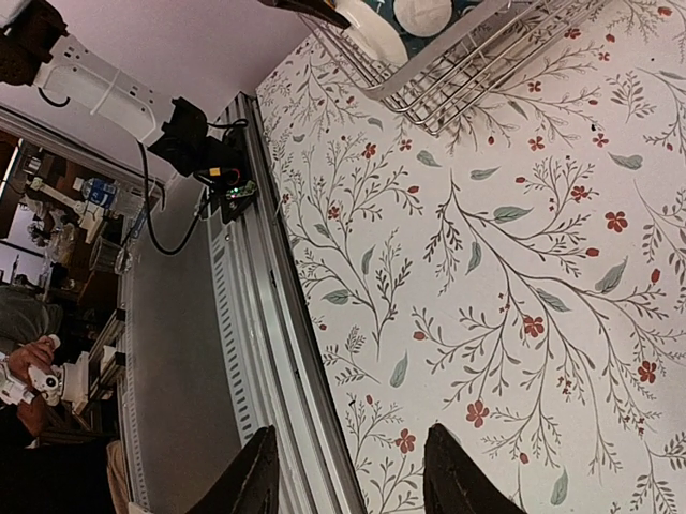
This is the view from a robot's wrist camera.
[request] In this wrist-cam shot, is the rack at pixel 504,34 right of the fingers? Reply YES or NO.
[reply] YES
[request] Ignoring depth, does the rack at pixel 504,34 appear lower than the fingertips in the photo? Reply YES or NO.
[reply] NO
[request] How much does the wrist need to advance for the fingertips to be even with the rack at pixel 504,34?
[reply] about 31.4 centimeters
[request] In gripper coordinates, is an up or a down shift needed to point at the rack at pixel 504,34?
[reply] up
